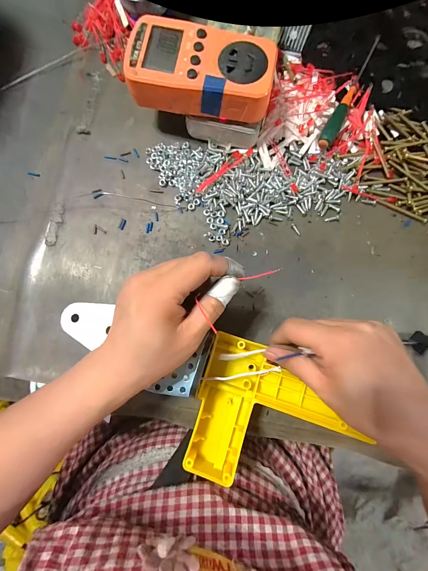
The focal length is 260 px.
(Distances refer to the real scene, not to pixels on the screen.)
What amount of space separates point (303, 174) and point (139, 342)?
0.238 m

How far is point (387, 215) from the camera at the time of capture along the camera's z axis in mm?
281

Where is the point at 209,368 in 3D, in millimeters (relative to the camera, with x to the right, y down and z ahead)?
(-4, 79, 249)

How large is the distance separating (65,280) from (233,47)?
25.7cm

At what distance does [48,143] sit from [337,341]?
1.089 ft

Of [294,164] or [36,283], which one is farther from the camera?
[294,164]

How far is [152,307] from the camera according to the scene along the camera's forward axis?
168 millimetres

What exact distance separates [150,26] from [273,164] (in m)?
0.160

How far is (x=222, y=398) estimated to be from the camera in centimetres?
24.3

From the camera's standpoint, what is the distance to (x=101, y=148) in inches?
10.93

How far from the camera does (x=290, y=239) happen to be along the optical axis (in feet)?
0.889

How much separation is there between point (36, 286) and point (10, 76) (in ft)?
0.780

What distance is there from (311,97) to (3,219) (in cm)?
34.4

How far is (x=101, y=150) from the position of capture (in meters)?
0.277

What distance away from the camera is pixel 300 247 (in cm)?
27.0

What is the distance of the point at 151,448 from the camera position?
0.277 m

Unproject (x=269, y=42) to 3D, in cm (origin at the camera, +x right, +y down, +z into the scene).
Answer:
(4.8, -20.9, 22.6)

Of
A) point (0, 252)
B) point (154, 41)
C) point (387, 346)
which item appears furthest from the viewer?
point (0, 252)

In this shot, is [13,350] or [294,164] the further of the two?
[294,164]

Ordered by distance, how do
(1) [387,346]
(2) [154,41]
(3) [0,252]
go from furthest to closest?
(3) [0,252], (2) [154,41], (1) [387,346]

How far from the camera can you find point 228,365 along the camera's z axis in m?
0.247

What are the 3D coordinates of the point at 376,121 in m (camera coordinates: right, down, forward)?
(0.178, -0.180, 0.288)

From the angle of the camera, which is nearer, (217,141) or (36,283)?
(36,283)
